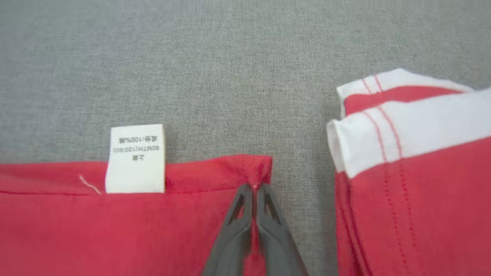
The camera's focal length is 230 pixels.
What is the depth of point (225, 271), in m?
0.061
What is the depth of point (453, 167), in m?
0.074
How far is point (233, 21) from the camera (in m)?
0.159
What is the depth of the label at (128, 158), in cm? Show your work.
True size ≈ 2.6 cm
Opposite edges: (109, 158), (164, 158)
Size in pixels = 164 − 109 = 55 px
Distance = focal length × true size / size in pixels = 230 × 2.6 / 55 = 10.9 cm
